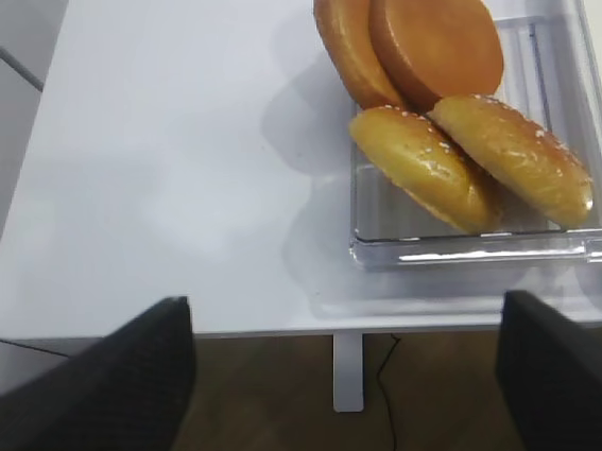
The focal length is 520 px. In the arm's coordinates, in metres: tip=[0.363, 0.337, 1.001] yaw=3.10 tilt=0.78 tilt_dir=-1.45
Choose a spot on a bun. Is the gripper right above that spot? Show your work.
Bun: at (399, 140)
Spot straight below the gripper: (417, 436)
Error right in the image ≈ 0.014 m (as if seen from straight overhead; perspective puts the point's pixel left of the landing spot)
Error up in the image ≈ 0.109 m
Image right, in the arm's axes = (cos(yaw), sin(yaw)) = (cos(3.10), sin(3.10)) = (-0.999, 0.042)
Image up, in the arm's axes = (-sin(yaw), cos(yaw)) = (-0.042, -0.999)
Move = error right × image right + error up × image up = 0.014 × (-0.999, 0.042) + 0.109 × (-0.042, -0.999) = (-0.019, -0.108) m
Target = tip + move = (0.363, 0.337) + (-0.019, -0.108) = (0.344, 0.229) m
Distance to move = √((-0.019)² + (-0.108)²) = 0.110 m
Lined up (within 0.02 m)? 0.110 ≥ 0.02, so no
